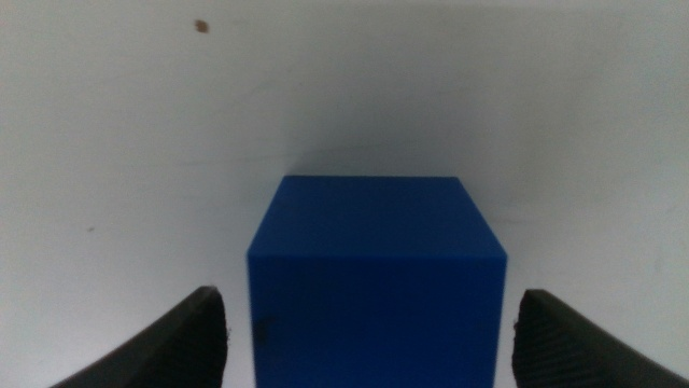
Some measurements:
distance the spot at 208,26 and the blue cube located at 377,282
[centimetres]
8.9 cm
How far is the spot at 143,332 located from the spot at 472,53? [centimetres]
11.4 cm
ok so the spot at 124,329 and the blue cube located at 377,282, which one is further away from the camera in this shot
the spot at 124,329
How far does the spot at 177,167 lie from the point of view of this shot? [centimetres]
15.4 cm
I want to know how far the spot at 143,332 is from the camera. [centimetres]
9.4 cm
